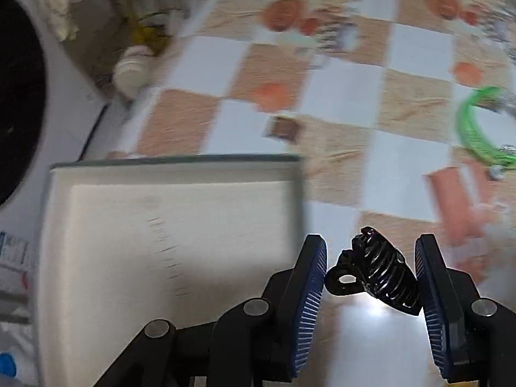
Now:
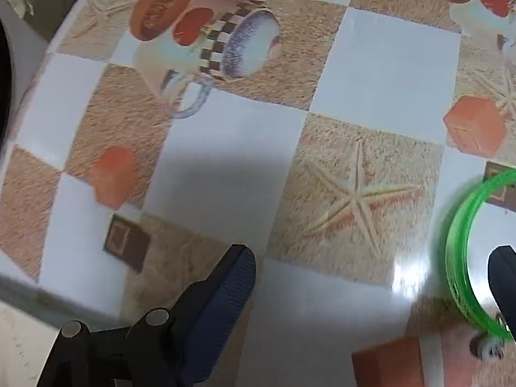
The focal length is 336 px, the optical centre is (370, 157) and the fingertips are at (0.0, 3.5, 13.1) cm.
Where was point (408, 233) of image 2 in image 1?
[443, 118]
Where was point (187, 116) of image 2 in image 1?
[317, 68]
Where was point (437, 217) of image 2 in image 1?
[456, 111]
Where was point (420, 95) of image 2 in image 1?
[437, 61]
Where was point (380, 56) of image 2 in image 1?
[414, 45]
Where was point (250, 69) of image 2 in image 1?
[349, 49]
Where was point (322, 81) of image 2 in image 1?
[388, 55]
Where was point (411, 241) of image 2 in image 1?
[445, 121]
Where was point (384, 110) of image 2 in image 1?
[420, 67]
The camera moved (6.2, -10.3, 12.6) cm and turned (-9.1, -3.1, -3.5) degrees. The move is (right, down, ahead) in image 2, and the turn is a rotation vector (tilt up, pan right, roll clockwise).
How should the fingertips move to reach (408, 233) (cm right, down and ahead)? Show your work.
Same point in image 1: (443, 118)
Lens distortion: small
With the camera's turn undone = (443, 118) rotated by (9.1, 3.1, 3.5) degrees = (469, 67)
Disparity in y = 67 − 233 = -166 px
Pixels from centre = 67 − 157 = -90 px
Depth = (focal length × move down − pixels from centre × move ahead) ÷ disparity = (336 × (-10.3) − (-90) × 12.6) ÷ (-166) = (-3460.8 − (-1134)) ÷ (-166) = -2326.8 ÷ (-166) = 14.0 cm
Right of the camera = (x − centre x) × depth ÷ focal length = (408 − 370) × 14.0 ÷ 336 = 1.6 cm
Down from the camera = (y − centre y) × depth ÷ focal length = (233 − 157) × 14.0 ÷ 336 = 3.2 cm
From the fingertips = (right, down, depth) − fingertips = (1.6, 3.2, 14.0) − (0.0, 3.5, 13.1) = (1.6, -0.3, 0.9) cm
Would closing now pinch that exact spot? maybe
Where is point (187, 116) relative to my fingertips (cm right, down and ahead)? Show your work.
Same point in image 1: (317, 68)
Lens distortion: too large to triangulate
Depth ≈ 14.2 cm
Right of the camera ≈ -8.7 cm
Down from the camera ≈ -2.0 cm
From the fingertips = (right, down, depth) − fingertips = (-8.7, -2.0, 14.2) − (0.0, 3.5, 13.1) = (-8.7, -5.5, 1.1) cm
Would closing now pinch that exact spot? no
